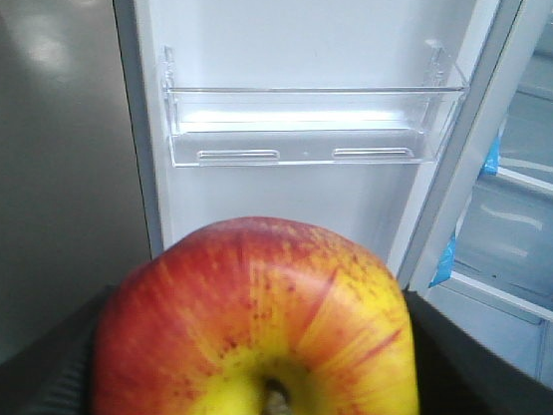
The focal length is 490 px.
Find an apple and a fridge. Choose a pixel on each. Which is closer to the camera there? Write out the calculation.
Apple: at (260, 340), depth ≈ 8.5 cm
Fridge: at (398, 114), depth ≈ 53.7 cm
Compare the depths: 8.5 < 53.7
Answer: apple
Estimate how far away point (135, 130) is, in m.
0.527
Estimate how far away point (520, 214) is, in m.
1.164
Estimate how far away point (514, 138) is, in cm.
101.0
